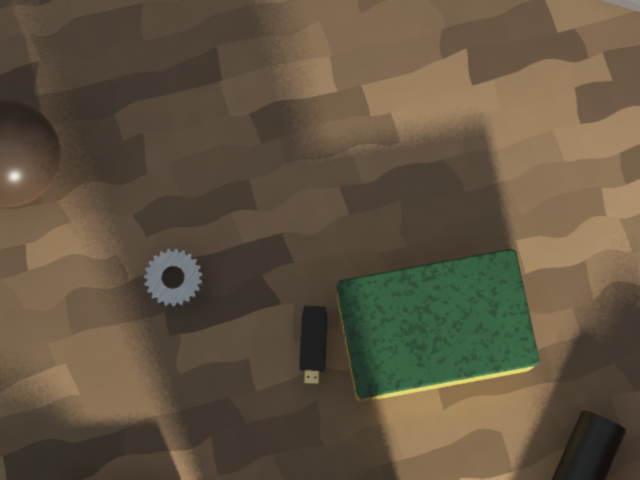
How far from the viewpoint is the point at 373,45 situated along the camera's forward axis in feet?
2.527

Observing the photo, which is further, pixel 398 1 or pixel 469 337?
pixel 398 1

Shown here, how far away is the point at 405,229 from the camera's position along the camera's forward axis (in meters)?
0.751

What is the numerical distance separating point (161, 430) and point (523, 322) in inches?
7.81

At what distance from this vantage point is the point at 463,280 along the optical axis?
71.2 cm

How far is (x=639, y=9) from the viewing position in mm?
768

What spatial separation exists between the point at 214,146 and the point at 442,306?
0.513ft

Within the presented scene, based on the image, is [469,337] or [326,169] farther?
[326,169]

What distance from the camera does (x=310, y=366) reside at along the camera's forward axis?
73.0 centimetres

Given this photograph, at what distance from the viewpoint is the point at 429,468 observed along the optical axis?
72.8 centimetres

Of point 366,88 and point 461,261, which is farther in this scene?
point 366,88

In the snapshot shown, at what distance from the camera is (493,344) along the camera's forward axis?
2.315ft

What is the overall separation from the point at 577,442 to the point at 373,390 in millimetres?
109

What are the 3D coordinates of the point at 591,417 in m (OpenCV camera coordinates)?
(0.139, 0.091, 0.710)

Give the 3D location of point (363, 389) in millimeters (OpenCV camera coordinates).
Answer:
(22, 76, 702)

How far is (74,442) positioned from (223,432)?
7.9 centimetres

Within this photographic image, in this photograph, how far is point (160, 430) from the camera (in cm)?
73.2
